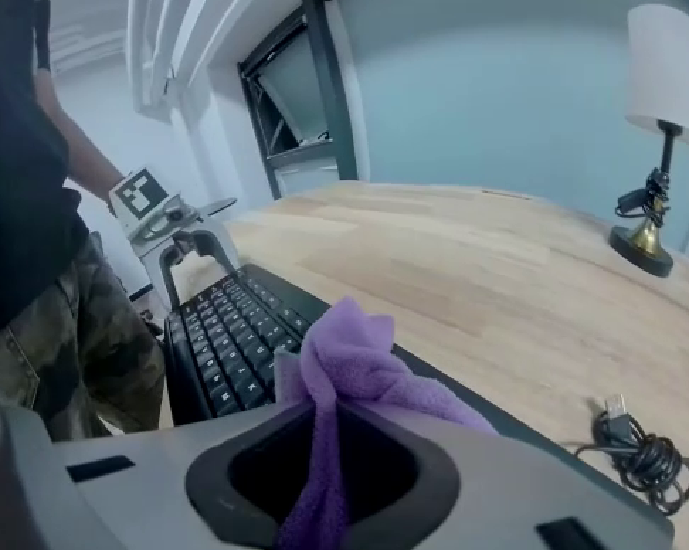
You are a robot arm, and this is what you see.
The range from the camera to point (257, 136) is 153.3 centimetres.
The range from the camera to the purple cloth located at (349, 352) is 10.9 centimetres.
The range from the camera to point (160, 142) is 156.7 centimetres.
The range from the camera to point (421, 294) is 20.7 centimetres.
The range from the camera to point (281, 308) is 18.3 centimetres.
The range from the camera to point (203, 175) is 183.2 centimetres.
